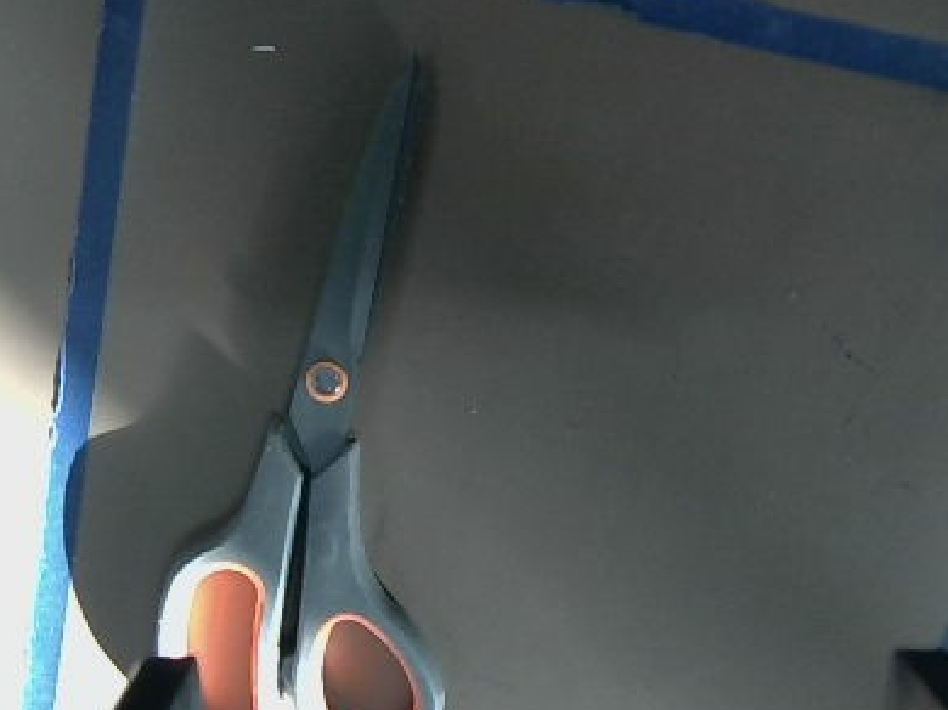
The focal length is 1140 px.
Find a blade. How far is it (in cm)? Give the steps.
Pixel: (322, 417)
Edge pixels: (309, 466), (398, 78)
Apparent size = sqrt((398 - 309)^2 + (466 - 78)^2) = 398 px
Physical size ≈ 9.8 cm
Distance = focal length * physical size / apparent size = 1140 * 9.8 / 398 = 28.1 cm
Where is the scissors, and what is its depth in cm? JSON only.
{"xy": [283, 611], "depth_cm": 29.7}
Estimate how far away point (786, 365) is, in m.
0.278
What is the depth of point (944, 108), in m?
0.259
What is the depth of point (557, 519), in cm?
29.4
